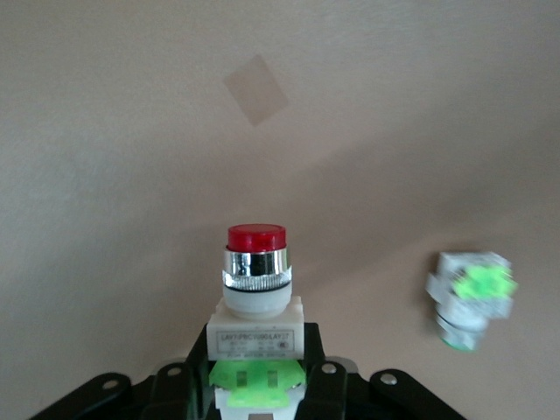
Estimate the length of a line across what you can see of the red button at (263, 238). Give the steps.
Physical size ≈ 2.3 cm
Opposite edges: (228, 238), (285, 238)
Size in the image = 285 − 228 = 57 px
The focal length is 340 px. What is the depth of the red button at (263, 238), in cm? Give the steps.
Depth = focal length × physical size ÷ size in the image = 340 × 2.3 ÷ 57 = 13.7 cm
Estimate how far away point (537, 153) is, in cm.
20.7
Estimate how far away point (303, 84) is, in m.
0.182
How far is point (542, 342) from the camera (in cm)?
25.6
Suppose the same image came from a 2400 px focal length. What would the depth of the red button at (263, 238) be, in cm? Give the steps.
Depth = focal length × physical size ÷ size in the image = 2400 × 2.3 ÷ 57 = 96.8 cm
